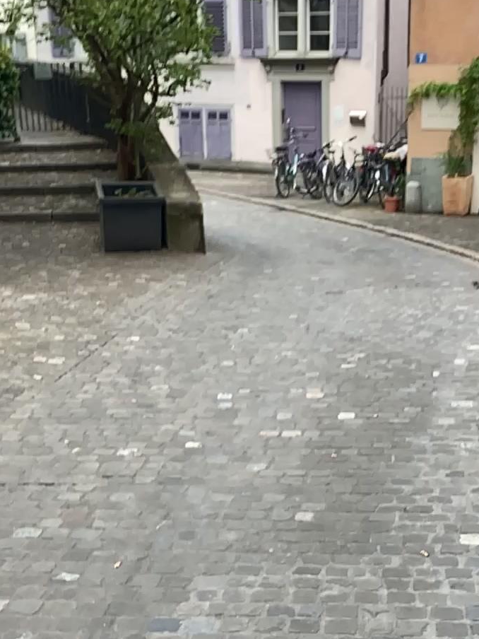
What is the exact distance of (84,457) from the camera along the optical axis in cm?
488

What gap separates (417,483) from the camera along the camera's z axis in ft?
14.5

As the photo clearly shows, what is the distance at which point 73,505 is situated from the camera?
4.28 m

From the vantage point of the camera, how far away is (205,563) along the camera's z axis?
3655 mm
